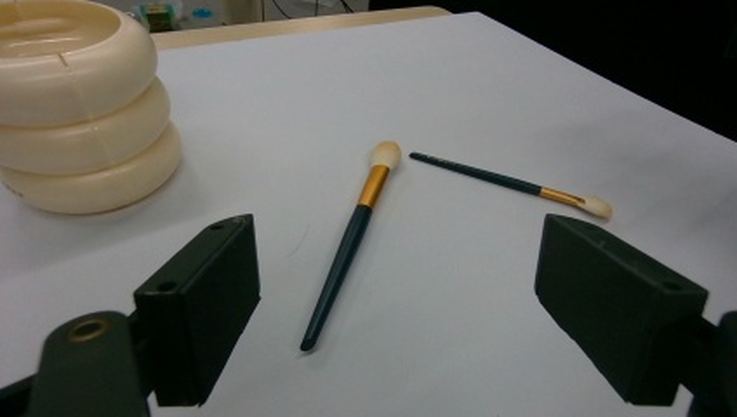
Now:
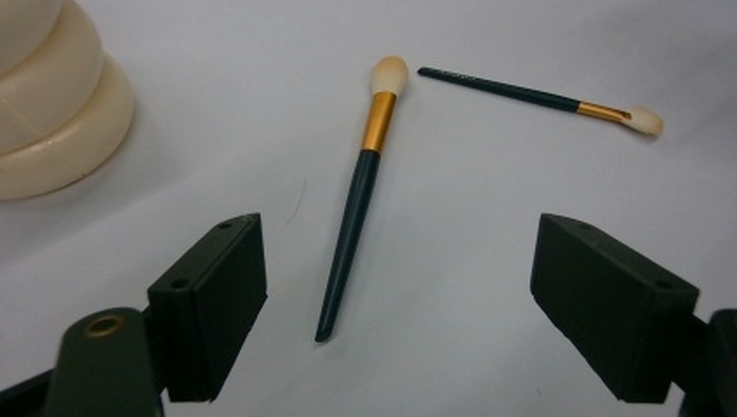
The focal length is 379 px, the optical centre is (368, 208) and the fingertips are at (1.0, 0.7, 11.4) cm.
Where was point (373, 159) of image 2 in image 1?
[366, 212]
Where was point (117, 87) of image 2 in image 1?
[172, 143]
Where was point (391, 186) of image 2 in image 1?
[379, 236]
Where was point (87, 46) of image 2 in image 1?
[160, 110]
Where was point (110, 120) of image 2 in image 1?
[161, 164]
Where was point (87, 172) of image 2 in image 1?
[133, 201]
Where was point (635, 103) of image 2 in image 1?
[588, 193]
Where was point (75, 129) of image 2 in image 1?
[136, 165]
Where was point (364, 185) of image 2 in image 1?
[356, 230]
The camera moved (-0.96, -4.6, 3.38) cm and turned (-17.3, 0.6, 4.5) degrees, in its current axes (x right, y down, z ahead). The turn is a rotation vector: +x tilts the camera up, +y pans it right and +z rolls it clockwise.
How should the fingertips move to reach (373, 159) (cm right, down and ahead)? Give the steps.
Same point in image 1: (366, 212)
Lens distortion: small
Corrected for the turn = (366, 212) rotated by (17.3, -0.6, -4.5) degrees = (358, 95)
Disparity in y = 95 − 159 = -64 px
Pixels from centre = 95 − 208 = -113 px
Depth = (focal length × move down − pixels from centre × move ahead) ÷ disparity = (379 × (-4.6) − (-113) × 3.38) ÷ (-64) = (-1743.4 − (-381.94)) ÷ (-64) = -1361.46 ÷ (-64) = 21.3 cm
Right of the camera = (x − centre x) × depth ÷ focal length = (373 − 368) × 21.3 ÷ 379 = 0.3 cm
Down from the camera = (y − centre y) × depth ÷ focal length = (159 − 208) × 21.3 ÷ 379 = -2.8 cm
From the fingertips = (right, down, depth) − fingertips = (0.3, -2.8, 21.3) − (1.0, 0.7, 11.4) = (-0.7, -3.5, 9.9) cm
Between the fingers? no
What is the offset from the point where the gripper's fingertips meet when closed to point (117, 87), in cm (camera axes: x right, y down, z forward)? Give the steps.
Same point in image 1: (172, 143)
Lens distortion: small
Corrected for the turn = (172, 143) rotated by (17.3, -0.6, -4.5) degrees = (137, 32)
Disparity in y = 32 − 87 = -55 px
Pixels from centre = 32 − 208 = -176 px
Depth = (focal length × move down − pixels from centre × move ahead) ÷ disparity = (379 × (-4.6) − (-176) × 3.38) ÷ (-55) = (-1743.4 − (-594.88)) ÷ (-55) = -1148.52 ÷ (-55) = 20.9 cm
Right of the camera ≈ -14.0 cm
Down from the camera ≈ -6.8 cm
From the fingertips = (right, down, depth) − fingertips = (-14.0, -6.8, 20.9) − (1.0, 0.7, 11.4) = (-15.0, -7.5, 9.5) cm
Between the fingers? no
